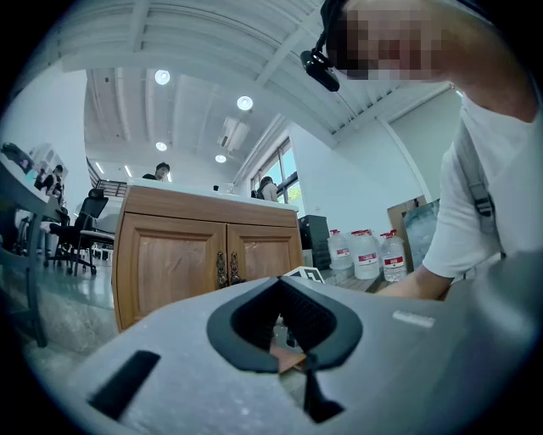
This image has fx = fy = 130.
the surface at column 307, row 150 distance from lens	3272 mm.
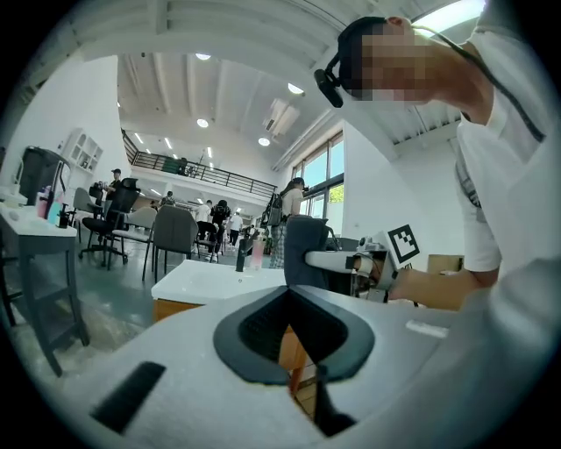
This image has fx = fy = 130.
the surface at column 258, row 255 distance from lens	724 mm.
